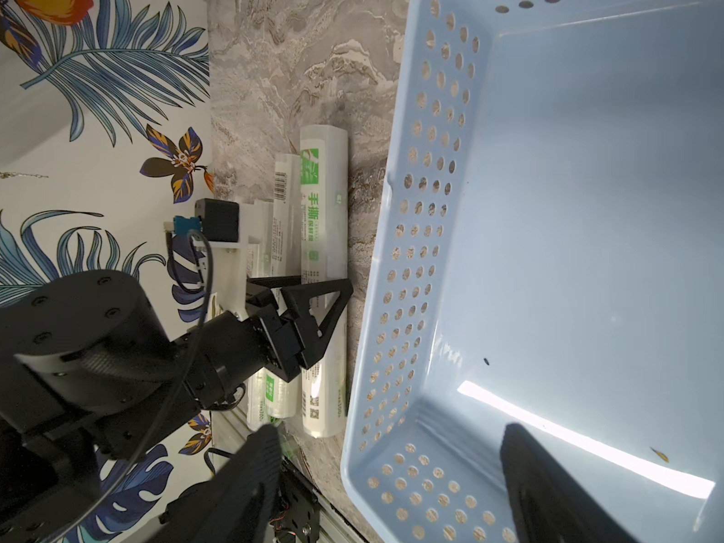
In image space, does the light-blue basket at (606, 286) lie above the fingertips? Yes
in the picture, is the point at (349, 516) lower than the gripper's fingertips Yes
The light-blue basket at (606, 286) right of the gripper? Yes
